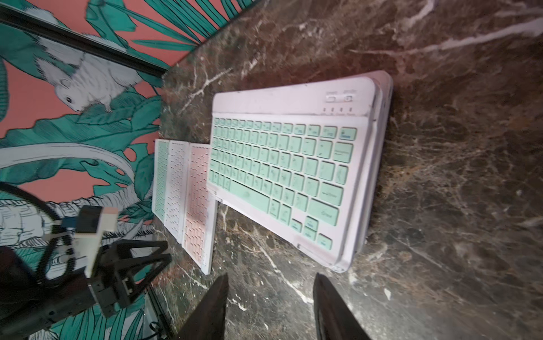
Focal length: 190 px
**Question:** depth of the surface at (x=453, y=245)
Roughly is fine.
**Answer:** 137 mm

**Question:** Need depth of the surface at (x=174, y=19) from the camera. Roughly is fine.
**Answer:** 425 mm

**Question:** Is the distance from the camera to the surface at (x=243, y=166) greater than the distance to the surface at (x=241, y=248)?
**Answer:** Nope

